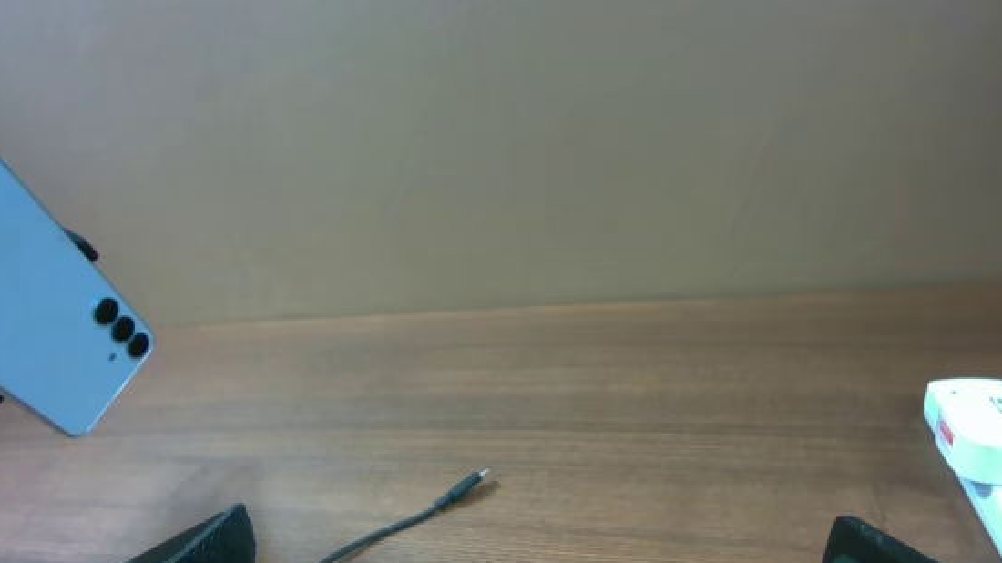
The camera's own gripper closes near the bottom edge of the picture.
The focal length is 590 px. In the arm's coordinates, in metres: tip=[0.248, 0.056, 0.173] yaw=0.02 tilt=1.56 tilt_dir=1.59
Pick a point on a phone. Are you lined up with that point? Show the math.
Phone: at (57, 337)
Going straight down, the gripper lands: below the picture
Gap right in the picture ≈ -0.235 m
Gap up in the picture ≈ 0.176 m
Picture right, in the arm's axes = (cos(yaw), sin(yaw)) = (cos(0.02), sin(0.02)) = (1.000, 0.020)
Picture up, in the arm's axes = (-sin(yaw), cos(yaw)) = (-0.020, 1.000)
Move = gap right × picture right + gap up × picture up = -0.235 × (1.000, 0.020) + 0.176 × (-0.020, 1.000) = (-0.239, 0.171) m
New position = tip + move = (0.248, 0.056) + (-0.239, 0.171) = (0.009, 0.227) m
Length of the move = √((-0.239)² + 0.171²) = 0.294 m
Lined up (within 0.02 m)? 0.294 ≥ 0.02, so no
